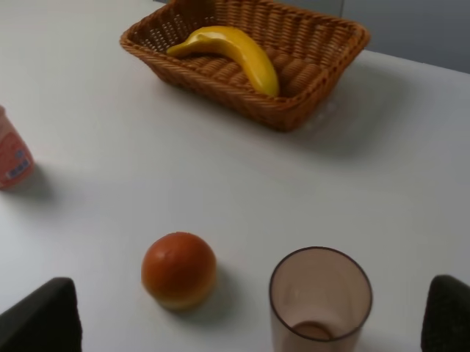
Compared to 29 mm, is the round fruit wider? yes
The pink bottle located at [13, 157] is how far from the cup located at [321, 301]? 363 mm
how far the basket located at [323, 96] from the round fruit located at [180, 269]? That's roughly 300 mm.
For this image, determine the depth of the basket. Looks like 552 mm.
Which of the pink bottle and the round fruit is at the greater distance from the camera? It would be the pink bottle.
